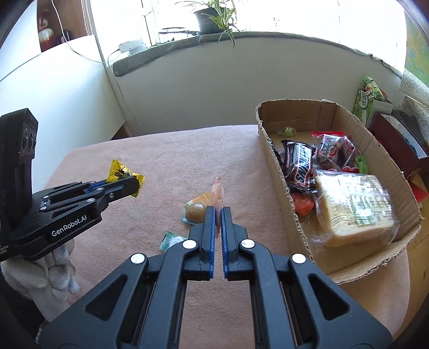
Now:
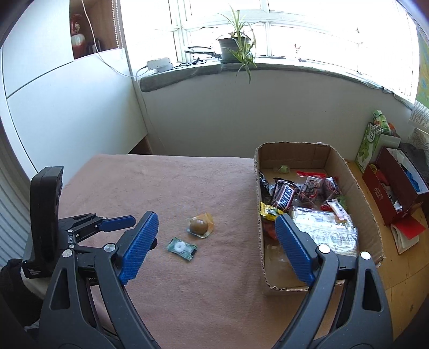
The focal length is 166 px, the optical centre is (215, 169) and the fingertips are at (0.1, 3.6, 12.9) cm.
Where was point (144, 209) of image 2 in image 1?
[126, 201]
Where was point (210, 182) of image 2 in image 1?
[202, 156]
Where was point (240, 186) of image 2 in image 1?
[241, 156]
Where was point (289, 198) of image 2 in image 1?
[308, 158]
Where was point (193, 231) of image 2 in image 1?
[191, 220]
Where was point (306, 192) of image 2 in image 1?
[323, 150]
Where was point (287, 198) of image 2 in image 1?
[306, 158]
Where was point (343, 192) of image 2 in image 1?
[361, 152]
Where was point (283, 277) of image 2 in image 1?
[321, 263]
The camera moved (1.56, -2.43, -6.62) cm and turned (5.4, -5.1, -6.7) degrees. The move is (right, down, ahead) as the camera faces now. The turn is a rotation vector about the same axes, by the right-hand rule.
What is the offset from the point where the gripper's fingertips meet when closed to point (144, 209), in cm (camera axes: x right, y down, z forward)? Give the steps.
In image 1: (126, 201)
Lens distortion: too large to triangulate
Estimated depth ≈ 30.1 cm
Right of the camera ≈ -14.1 cm
Down from the camera ≈ 8.1 cm
Offset = (right, down, depth) − fingertips = (-14.1, 8.1, 30.1) − (0.1, 3.6, 12.9) = (-14.2, 4.5, 17.2) cm
Between the fingers? no
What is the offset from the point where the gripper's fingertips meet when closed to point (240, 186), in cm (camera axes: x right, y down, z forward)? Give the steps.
In image 1: (241, 156)
Lens distortion: small
Corrected for the turn = (241, 156) rotated by (-5.4, 5.1, 6.7) degrees = (257, 176)
Parallax in x = 257 − 240 = 17 px
Pixels from centre = 257 − 215 = 42 px
Depth = (focal length × move right − pixels from centre × move ahead) / parallax = (166 × 1.56 − 42 × (-6.62)) / 17 = (258.96 − (-278.04)) / 17 = 537 / 17 = 31.6 cm
Right of the camera = (x − centre x) × depth / focal length = (240 − 215) × 31.6 / 166 = 4.8 cm
Down from the camera = (y − centre y) × depth / focal length = (186 − 169) × 31.6 / 166 = 3.2 cm
Offset = (right, down, depth) − fingertips = (4.8, 3.2, 31.6) − (0.1, 3.6, 12.9) = (4.7, -0.4, 18.7) cm
Between the fingers? no
